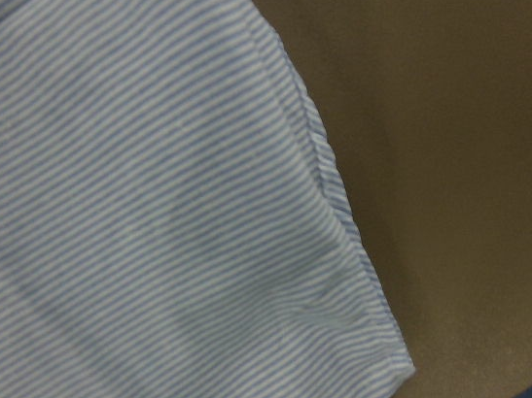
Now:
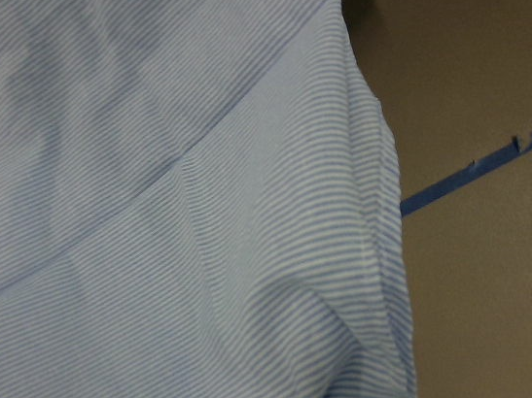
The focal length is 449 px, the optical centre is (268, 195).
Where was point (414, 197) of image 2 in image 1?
out of view
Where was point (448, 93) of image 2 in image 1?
[440, 308]
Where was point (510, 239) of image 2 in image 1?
out of view
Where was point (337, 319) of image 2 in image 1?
out of view
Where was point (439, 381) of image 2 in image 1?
out of view
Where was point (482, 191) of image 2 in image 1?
out of view
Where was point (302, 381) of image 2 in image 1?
out of view
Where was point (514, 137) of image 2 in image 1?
out of view
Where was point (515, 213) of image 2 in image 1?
out of view
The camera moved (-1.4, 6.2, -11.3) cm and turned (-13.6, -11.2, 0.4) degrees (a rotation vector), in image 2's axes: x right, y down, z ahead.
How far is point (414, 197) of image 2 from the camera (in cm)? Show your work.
Match in image 1: out of view, so can't triangulate
Depth by eye: about 28.1 cm
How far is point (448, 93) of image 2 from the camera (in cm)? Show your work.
Match in image 1: (440, 308)
Lens distortion: small
With the camera's turn undone = (440, 308) rotated by (13.6, 11.2, -0.4) degrees = (543, 203)
Parallax in y = 203 - 93 = 110 px
Pixels from centre = 203 - 195 = 8 px
Depth = (focal length * move down - pixels from centre * move ahead) / parallax = (449 * 6.2 - 8 * (-11.3)) / 110 = (2783.8 - (-90.4)) / 110 = 2874.2 / 110 = 26.1 cm
